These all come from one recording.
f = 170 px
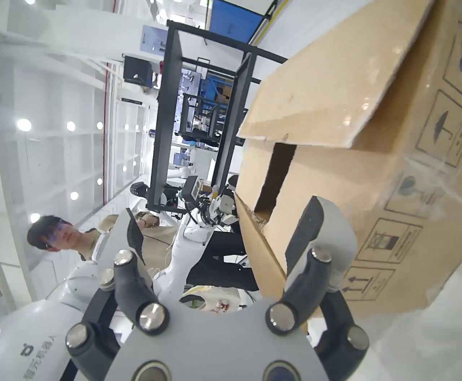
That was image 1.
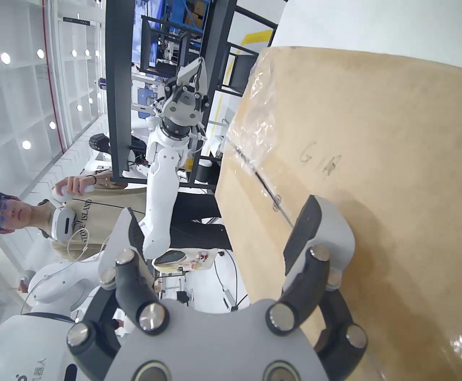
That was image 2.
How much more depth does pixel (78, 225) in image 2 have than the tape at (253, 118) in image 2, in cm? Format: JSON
{"result_cm": 56.4}
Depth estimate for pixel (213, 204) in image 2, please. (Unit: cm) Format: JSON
{"result_cm": 116.7}
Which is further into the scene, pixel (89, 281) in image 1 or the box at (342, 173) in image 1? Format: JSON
{"result": "pixel (89, 281) in image 1"}
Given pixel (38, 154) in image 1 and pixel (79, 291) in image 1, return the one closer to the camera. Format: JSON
{"result": "pixel (79, 291) in image 1"}
